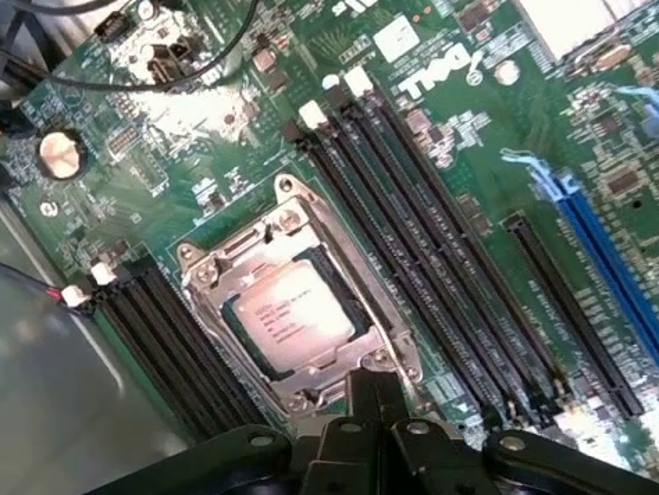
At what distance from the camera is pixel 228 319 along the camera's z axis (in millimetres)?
242

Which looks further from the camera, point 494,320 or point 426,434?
point 494,320

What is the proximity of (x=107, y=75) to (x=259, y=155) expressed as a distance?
0.074 meters

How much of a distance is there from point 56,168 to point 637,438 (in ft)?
0.888

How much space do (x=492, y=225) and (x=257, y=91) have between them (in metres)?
0.106

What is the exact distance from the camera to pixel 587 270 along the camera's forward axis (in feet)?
0.679

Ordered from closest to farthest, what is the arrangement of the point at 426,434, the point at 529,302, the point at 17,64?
the point at 426,434
the point at 529,302
the point at 17,64

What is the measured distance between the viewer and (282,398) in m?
0.244

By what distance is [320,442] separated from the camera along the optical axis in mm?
111

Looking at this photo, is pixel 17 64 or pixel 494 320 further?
pixel 17 64

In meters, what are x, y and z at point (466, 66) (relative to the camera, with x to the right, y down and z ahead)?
(0.050, -0.066, 0.197)

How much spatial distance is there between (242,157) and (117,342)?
11.2 cm

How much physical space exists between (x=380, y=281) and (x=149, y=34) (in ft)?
0.452

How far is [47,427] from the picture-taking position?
21.9cm

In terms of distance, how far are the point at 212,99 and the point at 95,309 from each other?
11.3cm

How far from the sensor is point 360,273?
0.737 feet

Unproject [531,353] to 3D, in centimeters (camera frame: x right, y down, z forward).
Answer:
(8.0, 4.2, 21.7)

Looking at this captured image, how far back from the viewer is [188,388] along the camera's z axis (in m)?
0.257

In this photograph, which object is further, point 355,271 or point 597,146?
point 355,271

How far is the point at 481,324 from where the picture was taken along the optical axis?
21.7 centimetres

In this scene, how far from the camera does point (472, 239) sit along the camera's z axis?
20.8 cm

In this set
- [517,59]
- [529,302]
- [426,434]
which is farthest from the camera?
[529,302]

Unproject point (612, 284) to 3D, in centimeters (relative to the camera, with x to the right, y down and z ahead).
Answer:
(10.2, 1.3, 19.6)
